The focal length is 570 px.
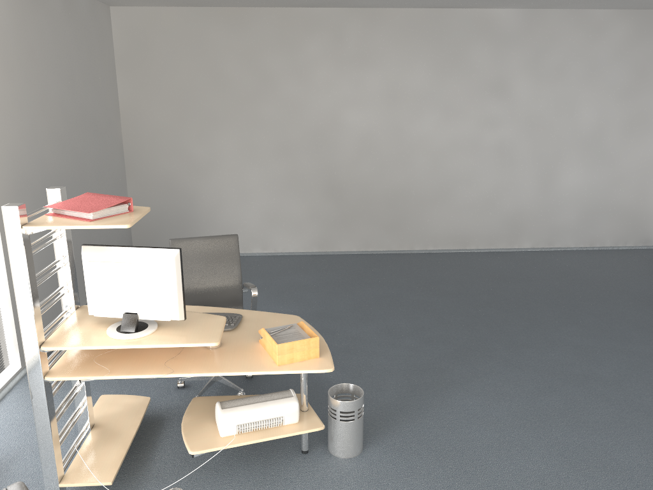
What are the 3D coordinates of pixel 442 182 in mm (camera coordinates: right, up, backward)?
(1487, 803, -7227)

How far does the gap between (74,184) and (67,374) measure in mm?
3088

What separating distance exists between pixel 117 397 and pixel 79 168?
270cm

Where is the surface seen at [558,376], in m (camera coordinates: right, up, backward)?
(1.73, -0.98, -4.20)

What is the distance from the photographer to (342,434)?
10.6ft

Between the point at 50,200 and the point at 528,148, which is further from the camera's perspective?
the point at 528,148

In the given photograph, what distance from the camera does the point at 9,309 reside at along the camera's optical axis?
4.13 metres

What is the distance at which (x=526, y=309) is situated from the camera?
18.0 feet

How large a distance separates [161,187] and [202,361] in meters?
4.60

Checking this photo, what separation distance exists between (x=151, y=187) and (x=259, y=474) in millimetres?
4734

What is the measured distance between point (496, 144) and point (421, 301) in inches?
103

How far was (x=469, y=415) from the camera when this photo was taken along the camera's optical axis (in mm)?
3699

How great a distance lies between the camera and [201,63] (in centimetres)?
669

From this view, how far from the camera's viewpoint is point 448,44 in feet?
22.3

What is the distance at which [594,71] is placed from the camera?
6.97 m

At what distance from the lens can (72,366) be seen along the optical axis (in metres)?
2.81

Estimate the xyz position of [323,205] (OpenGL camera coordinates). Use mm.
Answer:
(-37, 509, -7216)

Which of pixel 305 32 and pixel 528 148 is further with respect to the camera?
pixel 528 148

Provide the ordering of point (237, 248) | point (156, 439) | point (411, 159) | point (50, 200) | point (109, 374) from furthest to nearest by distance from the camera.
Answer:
point (411, 159) → point (237, 248) → point (156, 439) → point (50, 200) → point (109, 374)

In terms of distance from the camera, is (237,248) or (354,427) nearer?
(354,427)

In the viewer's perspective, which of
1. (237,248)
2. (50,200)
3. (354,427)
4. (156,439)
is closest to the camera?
(50,200)

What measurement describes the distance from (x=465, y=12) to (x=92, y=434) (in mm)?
5966

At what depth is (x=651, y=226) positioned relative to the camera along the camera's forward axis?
297 inches
